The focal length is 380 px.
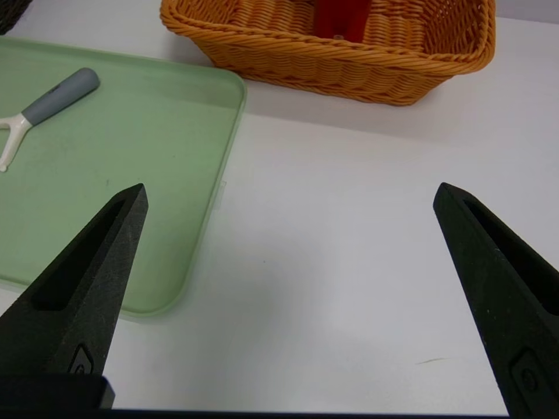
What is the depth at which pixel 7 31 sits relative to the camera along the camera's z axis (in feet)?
1.471

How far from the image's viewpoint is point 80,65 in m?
0.420

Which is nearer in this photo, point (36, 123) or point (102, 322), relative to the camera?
point (102, 322)

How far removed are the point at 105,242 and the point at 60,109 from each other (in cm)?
36.6

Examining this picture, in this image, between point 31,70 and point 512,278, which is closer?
point 512,278

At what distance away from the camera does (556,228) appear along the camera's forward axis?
346 mm

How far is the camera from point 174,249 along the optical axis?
12.76 inches

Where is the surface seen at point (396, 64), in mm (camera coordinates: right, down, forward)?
(96, -121, 319)

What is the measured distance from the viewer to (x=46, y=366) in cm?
5.9

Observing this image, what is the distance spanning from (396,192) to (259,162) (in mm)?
131

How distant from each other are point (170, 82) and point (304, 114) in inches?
5.98

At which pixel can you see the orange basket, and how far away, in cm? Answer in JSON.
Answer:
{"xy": [347, 64], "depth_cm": 34.3}

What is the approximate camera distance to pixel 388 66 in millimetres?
326

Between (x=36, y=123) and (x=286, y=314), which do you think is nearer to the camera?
(x=286, y=314)

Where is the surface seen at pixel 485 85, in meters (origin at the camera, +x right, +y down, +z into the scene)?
(0.223, -0.135, 0.423)

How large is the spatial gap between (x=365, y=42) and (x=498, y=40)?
0.523 ft

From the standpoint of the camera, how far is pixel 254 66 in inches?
15.33

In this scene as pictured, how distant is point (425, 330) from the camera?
302mm
